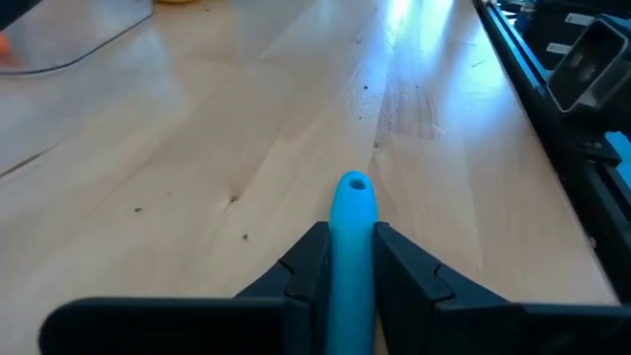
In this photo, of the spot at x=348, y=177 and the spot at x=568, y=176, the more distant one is the spot at x=568, y=176.
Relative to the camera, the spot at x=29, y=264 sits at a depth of 98 mm.
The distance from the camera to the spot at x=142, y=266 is 101 mm.
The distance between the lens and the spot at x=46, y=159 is 133 mm.
